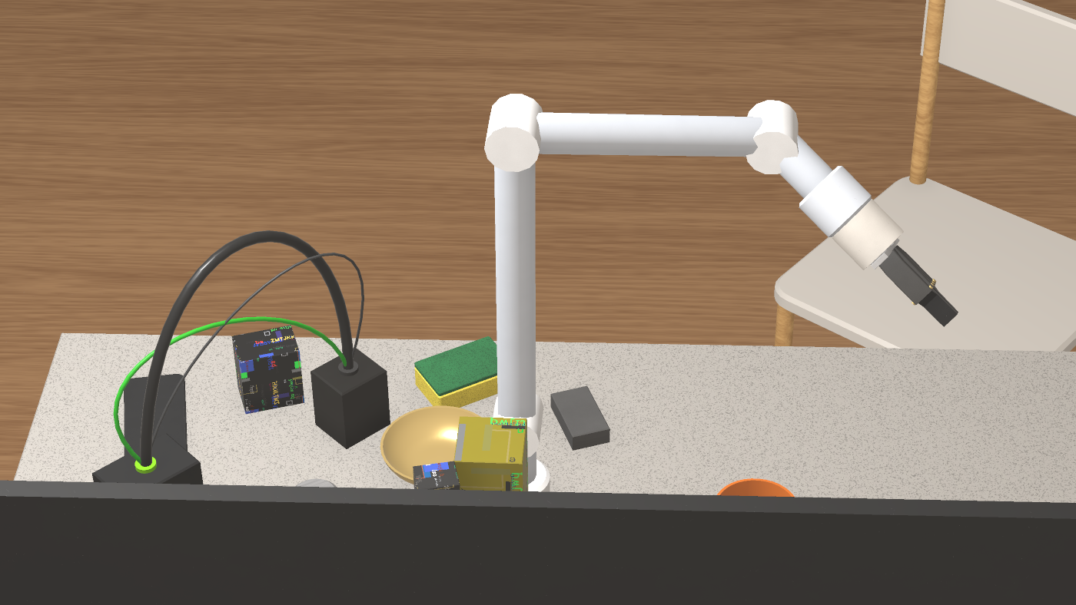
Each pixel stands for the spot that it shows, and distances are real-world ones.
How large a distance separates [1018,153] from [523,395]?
8.073ft

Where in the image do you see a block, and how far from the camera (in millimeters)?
(580, 418), 2681 millimeters

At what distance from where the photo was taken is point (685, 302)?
4.33 meters

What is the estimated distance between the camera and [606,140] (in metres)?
2.32

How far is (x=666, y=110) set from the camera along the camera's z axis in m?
4.84

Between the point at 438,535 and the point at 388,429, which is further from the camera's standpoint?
the point at 388,429

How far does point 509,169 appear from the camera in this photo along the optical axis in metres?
2.29

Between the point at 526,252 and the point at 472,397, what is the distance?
1.309 ft

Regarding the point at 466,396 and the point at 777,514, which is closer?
the point at 777,514

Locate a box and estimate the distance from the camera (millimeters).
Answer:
(268, 369), 2696 millimeters

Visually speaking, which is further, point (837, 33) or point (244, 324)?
point (837, 33)

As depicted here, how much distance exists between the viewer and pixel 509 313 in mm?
2420

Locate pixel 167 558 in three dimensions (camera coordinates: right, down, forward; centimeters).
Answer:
(-32.8, 22.6, 202.9)

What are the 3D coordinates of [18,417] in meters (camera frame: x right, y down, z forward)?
(-0.926, 0.205, 4.089)

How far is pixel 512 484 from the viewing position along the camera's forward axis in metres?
2.37

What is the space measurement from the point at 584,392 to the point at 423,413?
7.59 inches

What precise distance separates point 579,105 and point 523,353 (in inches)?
96.59

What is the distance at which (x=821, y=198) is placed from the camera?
7.821ft

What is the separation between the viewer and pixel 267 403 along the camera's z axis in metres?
2.73
